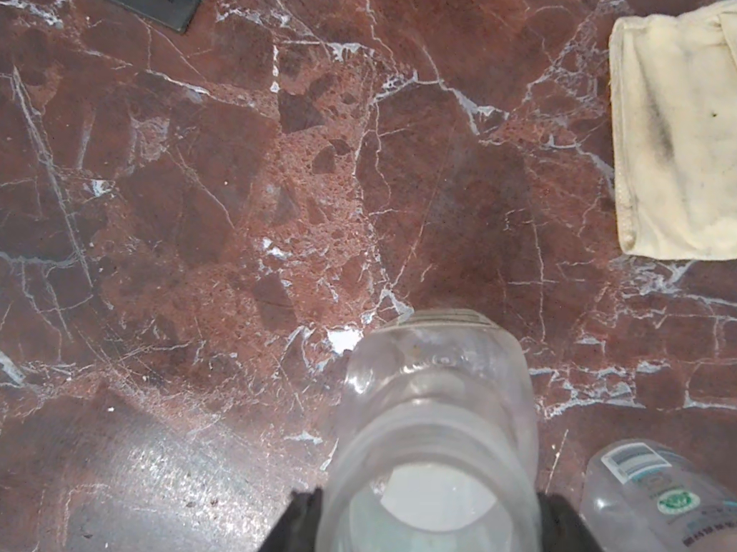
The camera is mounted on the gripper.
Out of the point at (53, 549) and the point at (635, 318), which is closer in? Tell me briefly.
The point at (635, 318) is nearer the lens.
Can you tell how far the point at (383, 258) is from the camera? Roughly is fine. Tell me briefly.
It's roughly 286 mm from the lens.
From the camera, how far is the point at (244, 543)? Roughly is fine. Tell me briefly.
Close to 297 mm.
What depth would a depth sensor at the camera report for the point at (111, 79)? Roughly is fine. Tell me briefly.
Roughly 313 mm from the viewpoint.
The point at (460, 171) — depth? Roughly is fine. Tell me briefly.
About 280 mm.
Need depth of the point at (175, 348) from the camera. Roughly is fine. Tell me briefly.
305 mm or so.
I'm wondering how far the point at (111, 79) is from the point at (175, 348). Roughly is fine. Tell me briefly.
Looks like 160 mm.
